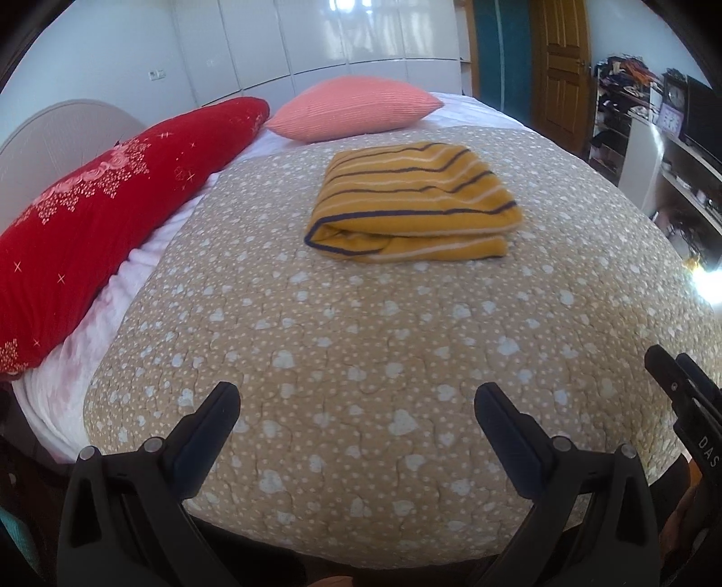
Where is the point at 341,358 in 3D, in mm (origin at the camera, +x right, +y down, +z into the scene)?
(-12, 42, 208)

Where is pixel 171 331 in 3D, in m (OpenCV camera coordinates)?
(-0.202, 0.032, 0.251)

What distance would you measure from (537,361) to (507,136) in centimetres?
60.5

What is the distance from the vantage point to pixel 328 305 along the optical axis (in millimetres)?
248

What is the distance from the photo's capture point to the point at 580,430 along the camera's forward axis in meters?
0.138

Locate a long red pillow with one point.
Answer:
(99, 217)

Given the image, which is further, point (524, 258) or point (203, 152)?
point (203, 152)

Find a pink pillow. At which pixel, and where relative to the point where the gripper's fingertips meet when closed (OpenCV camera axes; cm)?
(357, 109), offset (-0.1, -48.4, 40.1)

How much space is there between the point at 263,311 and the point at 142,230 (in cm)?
39.8

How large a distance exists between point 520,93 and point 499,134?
9.603 ft

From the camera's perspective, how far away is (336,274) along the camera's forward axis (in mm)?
273

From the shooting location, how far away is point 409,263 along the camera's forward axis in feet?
0.881

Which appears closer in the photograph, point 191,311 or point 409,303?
point 409,303

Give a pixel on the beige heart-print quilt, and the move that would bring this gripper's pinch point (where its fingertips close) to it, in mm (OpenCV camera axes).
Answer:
(361,343), offset (3, -3, 83)

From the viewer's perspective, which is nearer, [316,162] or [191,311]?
[191,311]

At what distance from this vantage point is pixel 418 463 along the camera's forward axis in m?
0.150

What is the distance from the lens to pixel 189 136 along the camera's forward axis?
0.488 m

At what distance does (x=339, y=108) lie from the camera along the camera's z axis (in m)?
0.532

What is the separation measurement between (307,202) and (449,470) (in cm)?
38.2

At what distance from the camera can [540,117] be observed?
80.18 inches
